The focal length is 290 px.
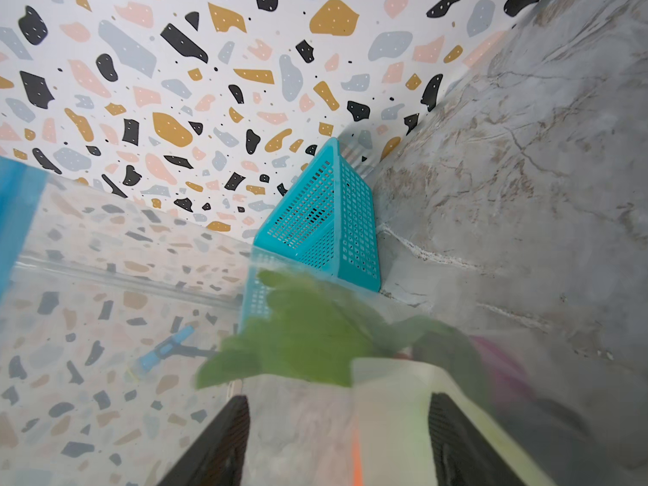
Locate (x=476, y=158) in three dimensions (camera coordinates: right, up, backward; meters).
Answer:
(0.186, 0.096, -0.340)

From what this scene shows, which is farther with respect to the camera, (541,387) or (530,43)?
(530,43)

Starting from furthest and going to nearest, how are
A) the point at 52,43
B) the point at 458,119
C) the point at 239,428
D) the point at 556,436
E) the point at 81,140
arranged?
the point at 81,140, the point at 52,43, the point at 458,119, the point at 556,436, the point at 239,428

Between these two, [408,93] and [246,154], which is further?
[246,154]

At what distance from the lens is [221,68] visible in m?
0.435

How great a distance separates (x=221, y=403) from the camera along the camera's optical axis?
0.809 ft

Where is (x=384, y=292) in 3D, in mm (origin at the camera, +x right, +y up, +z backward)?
(88, -67, -411)

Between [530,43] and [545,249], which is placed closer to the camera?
[545,249]

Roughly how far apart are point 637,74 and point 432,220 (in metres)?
0.214

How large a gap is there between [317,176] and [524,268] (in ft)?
1.179

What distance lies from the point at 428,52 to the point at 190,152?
1.434ft

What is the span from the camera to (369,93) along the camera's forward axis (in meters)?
0.453

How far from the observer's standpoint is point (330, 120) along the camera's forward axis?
1.620 ft

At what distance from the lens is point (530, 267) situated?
254mm

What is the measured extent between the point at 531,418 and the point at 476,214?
0.189 m

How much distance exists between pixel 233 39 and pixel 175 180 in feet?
1.016

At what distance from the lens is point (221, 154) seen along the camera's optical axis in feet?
1.830

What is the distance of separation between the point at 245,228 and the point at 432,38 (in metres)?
0.536

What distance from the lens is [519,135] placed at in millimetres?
299

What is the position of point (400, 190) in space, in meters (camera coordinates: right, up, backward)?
(0.121, 0.077, -0.446)

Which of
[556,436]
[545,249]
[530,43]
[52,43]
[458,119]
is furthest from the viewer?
[52,43]

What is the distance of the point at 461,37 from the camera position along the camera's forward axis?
15.15 inches

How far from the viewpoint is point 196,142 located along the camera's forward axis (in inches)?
21.12
